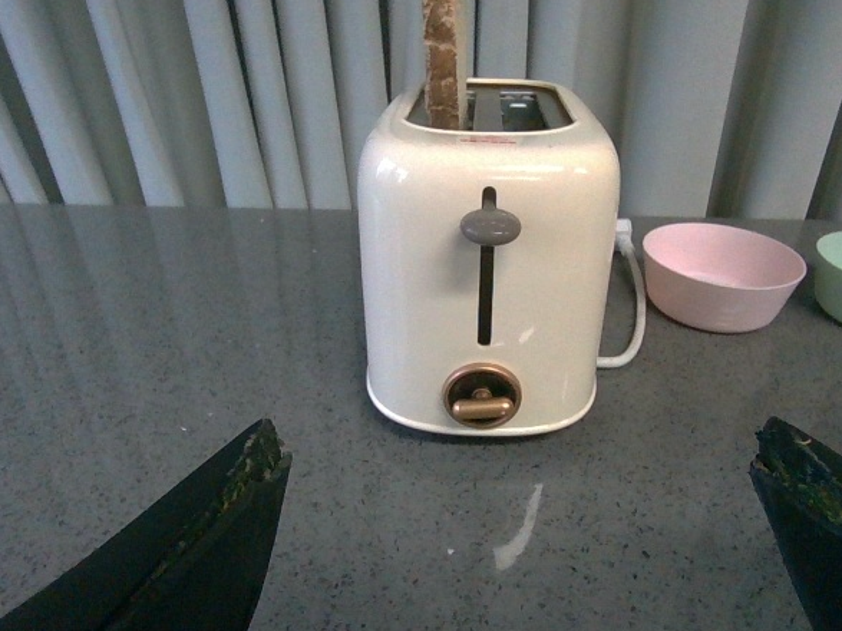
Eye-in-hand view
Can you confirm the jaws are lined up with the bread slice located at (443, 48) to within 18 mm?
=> No.
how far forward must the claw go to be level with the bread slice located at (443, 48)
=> Approx. 0.244 m.
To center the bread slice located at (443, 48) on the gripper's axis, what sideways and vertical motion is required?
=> 0.016 m left / 0.038 m up.
